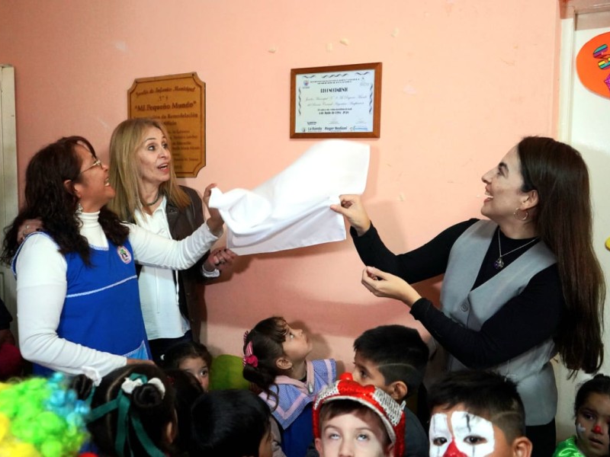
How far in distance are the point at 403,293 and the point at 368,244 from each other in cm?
27

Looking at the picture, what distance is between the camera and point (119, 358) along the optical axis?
5.73 ft

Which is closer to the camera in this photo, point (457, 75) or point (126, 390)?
point (126, 390)

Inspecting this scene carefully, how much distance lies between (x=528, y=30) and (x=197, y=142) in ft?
4.97

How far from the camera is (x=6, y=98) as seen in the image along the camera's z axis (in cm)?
316

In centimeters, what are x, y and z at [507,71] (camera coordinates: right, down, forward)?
(74, -57, 210)

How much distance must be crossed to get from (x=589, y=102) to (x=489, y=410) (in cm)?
130

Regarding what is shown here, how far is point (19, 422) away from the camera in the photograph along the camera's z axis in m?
1.13

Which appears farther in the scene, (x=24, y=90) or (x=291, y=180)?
(x=24, y=90)

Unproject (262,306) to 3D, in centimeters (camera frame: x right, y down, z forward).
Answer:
(-20, 37, 271)

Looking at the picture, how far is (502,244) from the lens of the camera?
5.78 ft

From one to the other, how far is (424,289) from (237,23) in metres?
1.45

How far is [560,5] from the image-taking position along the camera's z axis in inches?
80.3

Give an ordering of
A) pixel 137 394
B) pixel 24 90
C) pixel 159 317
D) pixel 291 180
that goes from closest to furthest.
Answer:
pixel 137 394 → pixel 291 180 → pixel 159 317 → pixel 24 90

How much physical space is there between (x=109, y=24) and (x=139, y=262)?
4.67ft

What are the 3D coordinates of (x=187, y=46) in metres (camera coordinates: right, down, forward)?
(-0.57, -0.88, 2.75)

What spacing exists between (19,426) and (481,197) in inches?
67.3

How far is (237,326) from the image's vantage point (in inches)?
110

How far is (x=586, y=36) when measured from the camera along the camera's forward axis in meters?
2.11

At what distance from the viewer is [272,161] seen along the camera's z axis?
8.53ft

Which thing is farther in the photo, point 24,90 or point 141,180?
point 24,90

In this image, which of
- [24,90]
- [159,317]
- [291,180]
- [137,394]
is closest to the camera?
[137,394]

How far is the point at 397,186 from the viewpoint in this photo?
2.34 metres
